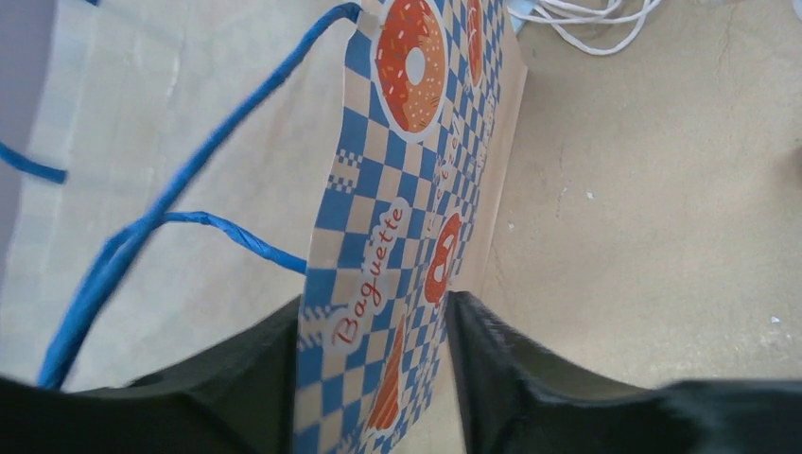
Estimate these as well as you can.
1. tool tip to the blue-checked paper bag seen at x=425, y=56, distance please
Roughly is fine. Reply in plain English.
About 9 centimetres.
